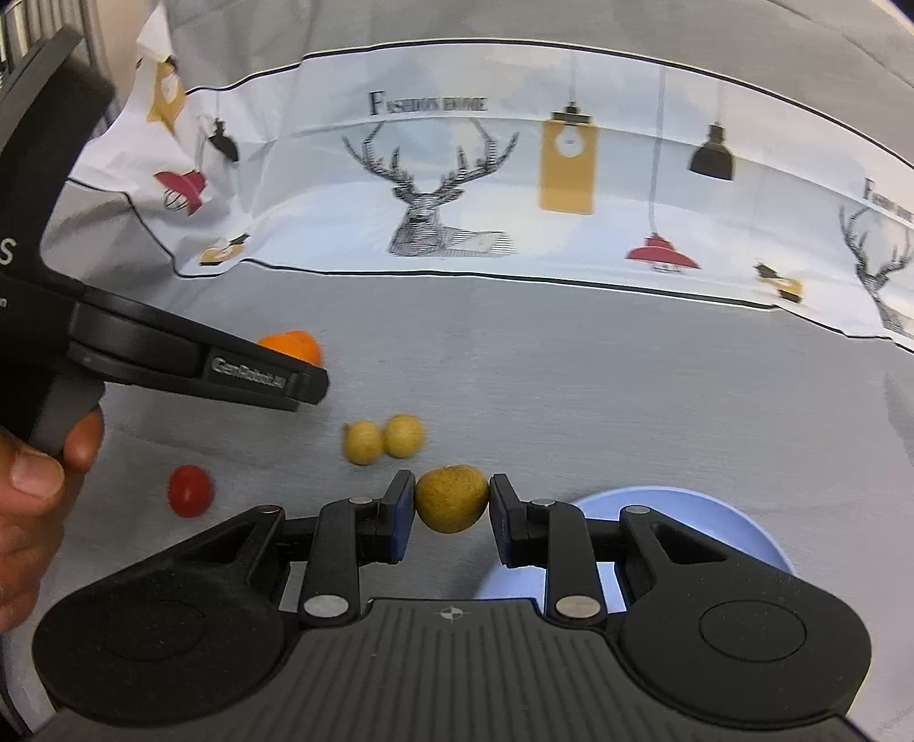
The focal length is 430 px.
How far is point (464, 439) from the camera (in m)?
0.271
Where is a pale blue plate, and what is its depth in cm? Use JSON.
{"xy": [700, 511], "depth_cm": 20.5}
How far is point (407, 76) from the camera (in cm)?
37.0
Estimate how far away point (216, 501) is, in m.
0.240
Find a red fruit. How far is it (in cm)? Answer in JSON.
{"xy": [188, 485], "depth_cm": 22.4}
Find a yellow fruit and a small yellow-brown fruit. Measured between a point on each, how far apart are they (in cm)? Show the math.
Yellow fruit: at (452, 495), depth ≈ 13.2 cm
Small yellow-brown fruit: at (363, 442), depth ≈ 25.0 cm
Gap across the image ≈ 5.2 cm
Depth gap = 25.0 - 13.2 = 11.8 cm
Straight-line distance = sqrt(gap across the image^2 + depth gap^2) = sqrt(5.2^2 + 11.8^2) = 12.9 cm
